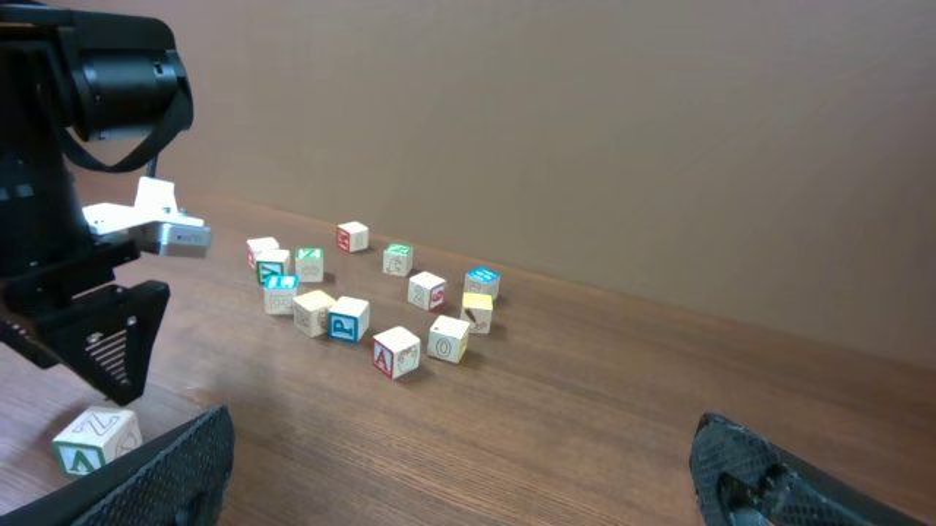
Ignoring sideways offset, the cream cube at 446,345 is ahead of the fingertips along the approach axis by 28.5cm.
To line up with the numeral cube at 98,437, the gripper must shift left.
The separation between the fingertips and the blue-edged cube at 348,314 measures 35.5cm.
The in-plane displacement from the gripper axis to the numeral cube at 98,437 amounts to 21.7cm left and 14.0cm down.
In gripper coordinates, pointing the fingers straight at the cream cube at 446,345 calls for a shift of 1.7cm left and 17.4cm down.
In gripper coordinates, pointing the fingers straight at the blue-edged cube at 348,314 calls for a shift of 10.7cm left and 15.3cm down.
